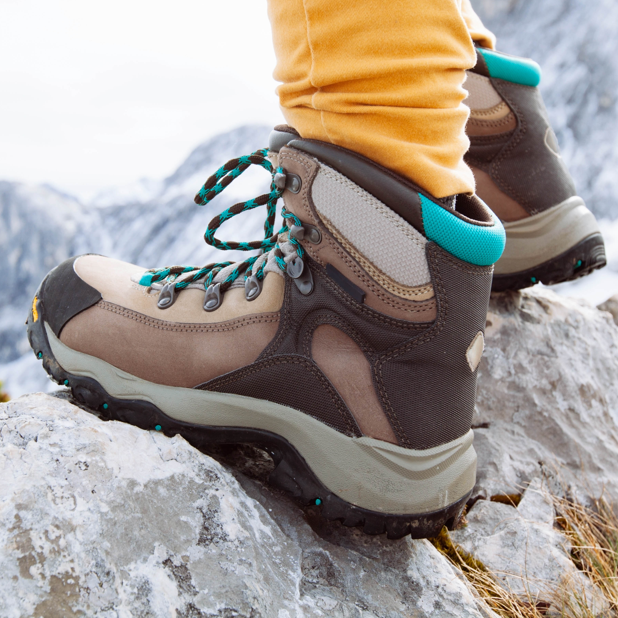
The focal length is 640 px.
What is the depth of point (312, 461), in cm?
39.0
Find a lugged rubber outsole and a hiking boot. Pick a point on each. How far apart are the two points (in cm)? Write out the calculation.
Lugged rubber outsole: at (268, 440), depth ≈ 40.7 cm
Hiking boot: at (302, 336), depth ≈ 39.7 cm
Offset in the image plane ≈ 7.0 cm
Depth offset = 40.7 - 39.7 = 1.0 cm
Straight-line distance = √(offset in the image plane² + depth offset²) = √(7.0² + 1.0²) = 7.1 cm
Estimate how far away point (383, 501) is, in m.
0.371
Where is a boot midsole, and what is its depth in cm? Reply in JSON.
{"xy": [310, 437], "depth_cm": 39.2}
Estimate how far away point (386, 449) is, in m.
0.375
